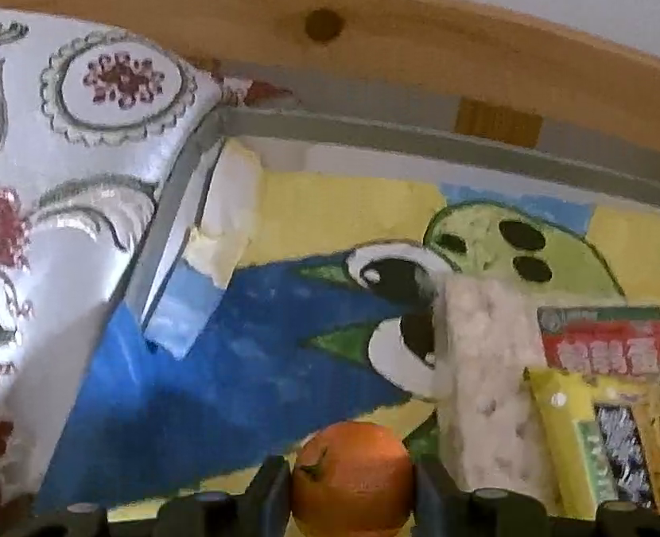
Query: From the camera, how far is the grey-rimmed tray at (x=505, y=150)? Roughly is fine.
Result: 30 centimetres
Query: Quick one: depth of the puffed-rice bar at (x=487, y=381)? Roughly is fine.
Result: 19 centimetres
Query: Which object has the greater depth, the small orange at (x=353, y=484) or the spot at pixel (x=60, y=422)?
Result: the spot at pixel (x=60, y=422)
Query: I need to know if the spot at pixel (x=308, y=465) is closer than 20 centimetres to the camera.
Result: yes
